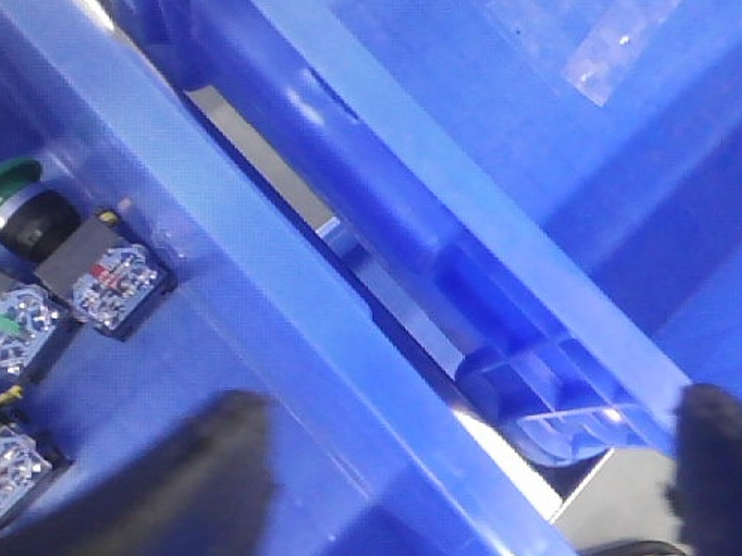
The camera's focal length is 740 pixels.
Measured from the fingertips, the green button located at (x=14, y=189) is 27.4cm away.
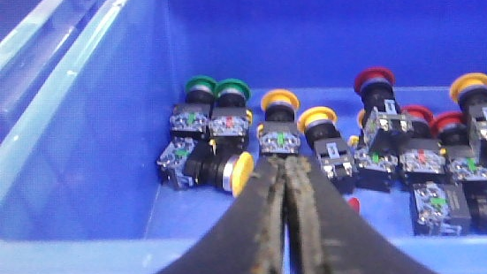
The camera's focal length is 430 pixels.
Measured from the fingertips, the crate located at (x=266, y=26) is 33.5cm away.
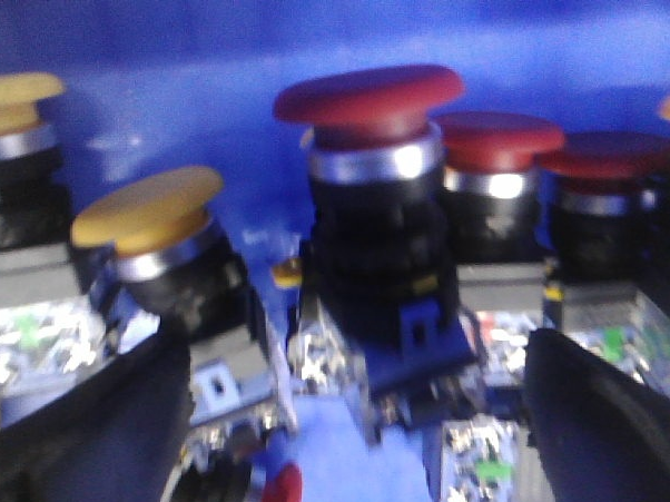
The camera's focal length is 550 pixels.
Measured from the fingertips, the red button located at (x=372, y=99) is 6.2cm away.
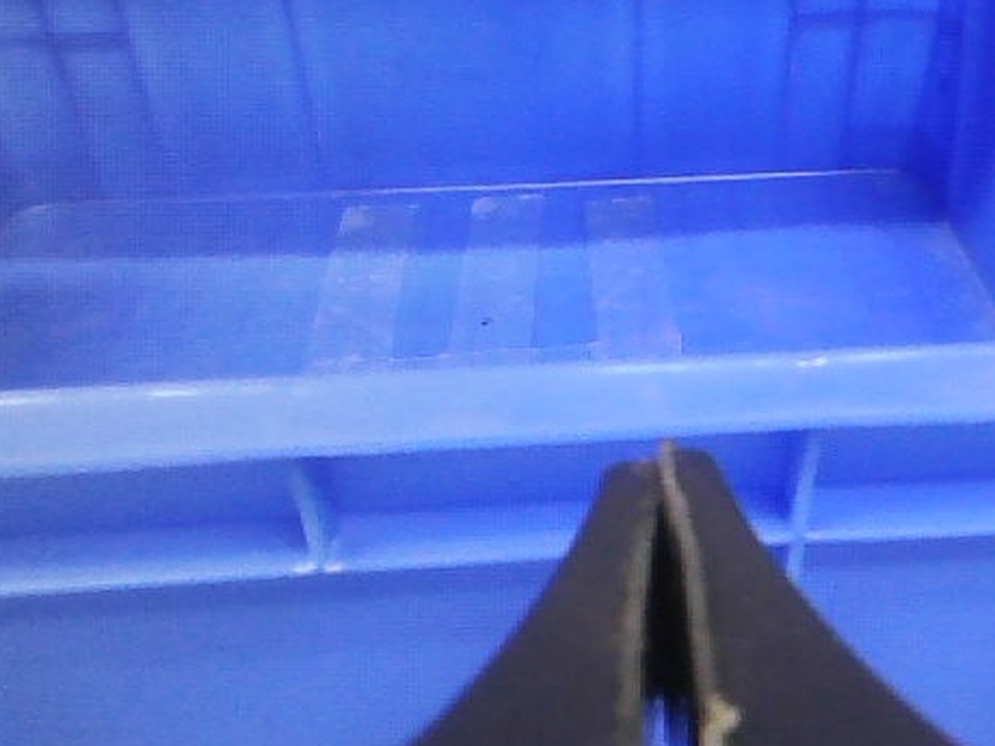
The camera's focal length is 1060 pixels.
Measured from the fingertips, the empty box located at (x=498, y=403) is 3.1cm away.
